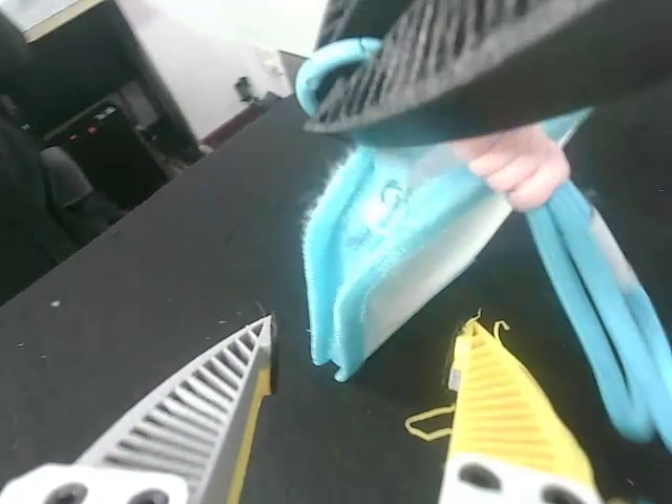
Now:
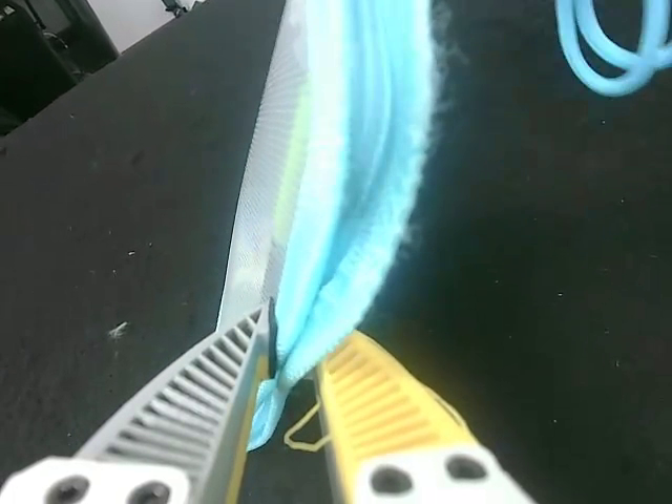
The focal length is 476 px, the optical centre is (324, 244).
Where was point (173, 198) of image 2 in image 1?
[261, 273]
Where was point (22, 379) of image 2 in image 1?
hidden
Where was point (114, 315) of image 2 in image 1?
hidden
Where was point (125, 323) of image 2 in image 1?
hidden
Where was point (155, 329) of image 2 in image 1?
hidden
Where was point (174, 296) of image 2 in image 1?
hidden
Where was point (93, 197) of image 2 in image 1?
[193, 275]
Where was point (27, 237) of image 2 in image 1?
[138, 311]
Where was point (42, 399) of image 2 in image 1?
hidden
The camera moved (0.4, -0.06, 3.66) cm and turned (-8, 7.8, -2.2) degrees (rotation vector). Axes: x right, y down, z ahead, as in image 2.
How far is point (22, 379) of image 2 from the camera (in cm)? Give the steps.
Match in image 1: hidden, so can't triangulate
Depth ~ 29.4 cm
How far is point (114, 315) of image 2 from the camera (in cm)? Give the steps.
Match in image 1: hidden, so can't triangulate
Depth ~ 30.7 cm
